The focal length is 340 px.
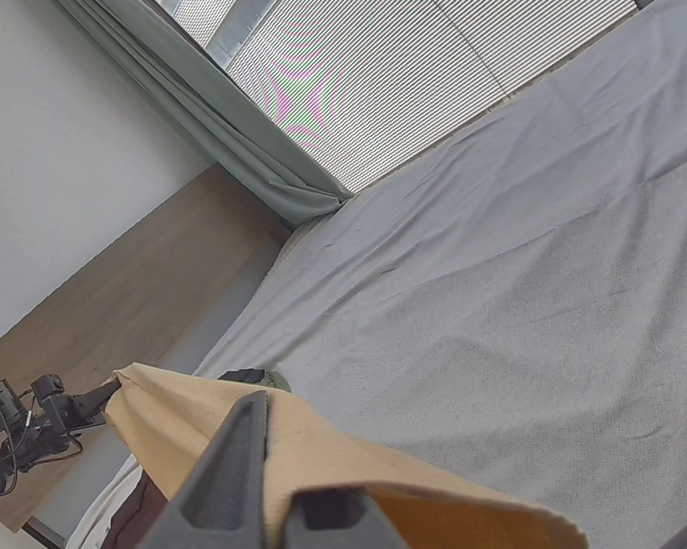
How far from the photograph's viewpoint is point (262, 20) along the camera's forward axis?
1038 millimetres

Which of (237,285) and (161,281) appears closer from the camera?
(161,281)

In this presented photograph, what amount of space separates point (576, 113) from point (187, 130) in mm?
1344

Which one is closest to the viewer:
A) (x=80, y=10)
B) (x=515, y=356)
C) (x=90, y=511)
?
(x=515, y=356)

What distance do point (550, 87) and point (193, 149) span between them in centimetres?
137.0

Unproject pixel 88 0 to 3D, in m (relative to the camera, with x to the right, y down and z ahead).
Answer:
(-1.078, -1.187, 0.914)

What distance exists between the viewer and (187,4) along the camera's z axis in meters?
1.041

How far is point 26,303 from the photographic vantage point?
2.407ft

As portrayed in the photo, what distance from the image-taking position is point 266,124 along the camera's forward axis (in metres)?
1.206

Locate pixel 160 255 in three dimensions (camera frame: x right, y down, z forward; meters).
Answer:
(-0.632, -0.053, 1.082)

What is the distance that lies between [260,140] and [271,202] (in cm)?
25.9

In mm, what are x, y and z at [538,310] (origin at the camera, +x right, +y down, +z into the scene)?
(229, 46, 389)

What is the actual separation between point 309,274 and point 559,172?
67.6 centimetres

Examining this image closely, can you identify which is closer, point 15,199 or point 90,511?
point 90,511

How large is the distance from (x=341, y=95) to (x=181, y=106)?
0.665 m

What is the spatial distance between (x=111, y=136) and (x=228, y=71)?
56.6 cm

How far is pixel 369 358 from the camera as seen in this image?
1.789 ft

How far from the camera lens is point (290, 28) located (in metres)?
1.038

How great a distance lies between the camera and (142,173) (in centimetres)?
115.3

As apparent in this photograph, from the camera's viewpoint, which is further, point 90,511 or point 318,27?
point 318,27

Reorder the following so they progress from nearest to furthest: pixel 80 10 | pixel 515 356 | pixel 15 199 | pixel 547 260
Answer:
pixel 515 356 < pixel 547 260 < pixel 15 199 < pixel 80 10

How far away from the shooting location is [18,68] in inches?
32.37

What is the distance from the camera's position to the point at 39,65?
2.935ft
